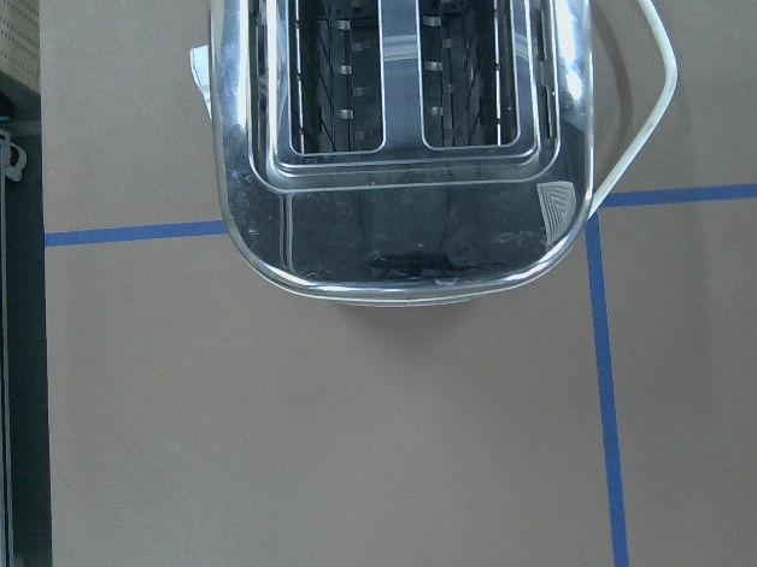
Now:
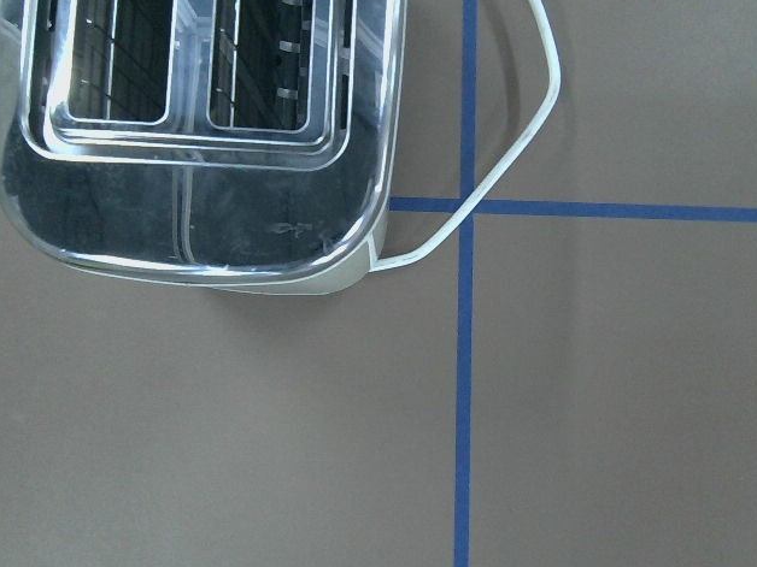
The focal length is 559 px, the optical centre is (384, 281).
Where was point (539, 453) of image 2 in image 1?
[688, 438]
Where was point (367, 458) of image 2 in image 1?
[517, 457]
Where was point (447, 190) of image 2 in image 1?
hidden
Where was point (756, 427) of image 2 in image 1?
out of view
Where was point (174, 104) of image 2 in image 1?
[391, 131]
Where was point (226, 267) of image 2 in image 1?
[454, 281]
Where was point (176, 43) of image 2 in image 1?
[386, 77]
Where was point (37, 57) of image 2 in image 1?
[252, 101]
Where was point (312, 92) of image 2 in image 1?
[520, 105]
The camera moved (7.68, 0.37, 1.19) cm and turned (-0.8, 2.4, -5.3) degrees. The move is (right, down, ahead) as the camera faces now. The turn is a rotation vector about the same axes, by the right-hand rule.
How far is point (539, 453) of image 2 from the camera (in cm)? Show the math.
Match in image 1: (688, 438)
Lens distortion: small
Without the rotation = (688, 438) rotated by (0.8, -2.4, 5.3) degrees = (642, 452)
Parallax in x = 642 - 539 = 103 px
Pixels from centre = 642 - 384 = 258 px
Depth = (focal length · move right - pixels from centre · move ahead) / parallax = (559 · 7.68 - 258 · 1.19) / 103 = (4293.12 - 307.02) / 103 = 3986.1 / 103 = 38.7 cm
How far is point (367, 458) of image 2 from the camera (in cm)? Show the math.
Match in image 1: (517, 457)
Lens distortion: small
Without the rotation = (517, 457) rotated by (0.8, -2.4, 5.3) degrees = (476, 457)
Parallax in x = 476 - 367 = 109 px
Pixels from centre = 476 - 384 = 92 px
Depth = (focal length · move right - pixels from centre · move ahead) / parallax = (559 · 7.68 - 92 · 1.19) / 109 = (4293.12 - 109.48) / 109 = 4183.64 / 109 = 38.4 cm
